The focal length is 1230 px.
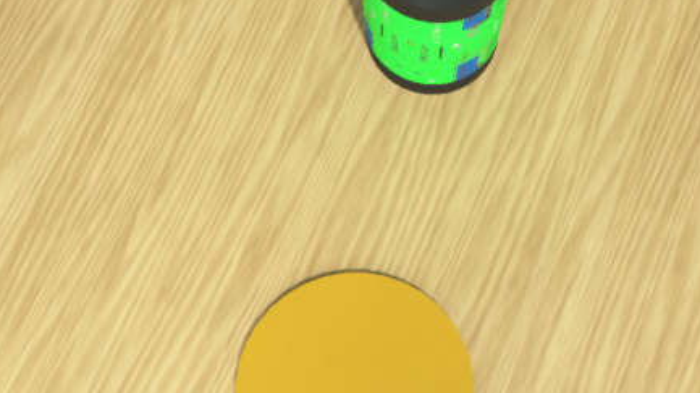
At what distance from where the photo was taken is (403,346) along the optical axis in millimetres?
538

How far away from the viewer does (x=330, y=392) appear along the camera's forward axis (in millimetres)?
535

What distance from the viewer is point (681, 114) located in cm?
56.4

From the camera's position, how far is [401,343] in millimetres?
539

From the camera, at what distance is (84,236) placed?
56.0 centimetres

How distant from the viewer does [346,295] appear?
0.545 m

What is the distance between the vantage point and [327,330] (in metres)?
0.541
